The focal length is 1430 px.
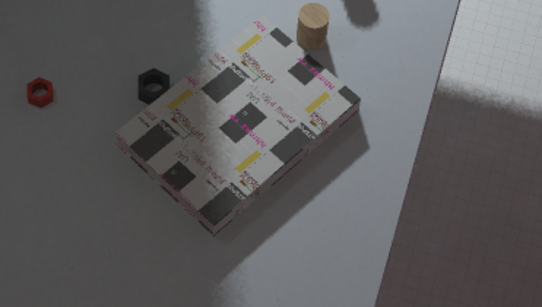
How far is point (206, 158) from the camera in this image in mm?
1418

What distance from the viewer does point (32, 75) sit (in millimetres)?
1483

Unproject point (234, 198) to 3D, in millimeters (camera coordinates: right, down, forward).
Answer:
(-35, 43, 1398)

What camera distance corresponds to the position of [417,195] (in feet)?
7.670

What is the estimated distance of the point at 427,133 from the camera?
239.5cm

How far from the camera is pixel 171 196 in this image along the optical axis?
4.660 feet

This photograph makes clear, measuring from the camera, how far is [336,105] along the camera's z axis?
145.5 centimetres

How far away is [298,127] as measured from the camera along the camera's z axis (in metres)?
1.440

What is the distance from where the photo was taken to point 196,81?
4.796 ft

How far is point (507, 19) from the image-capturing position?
251.7 centimetres
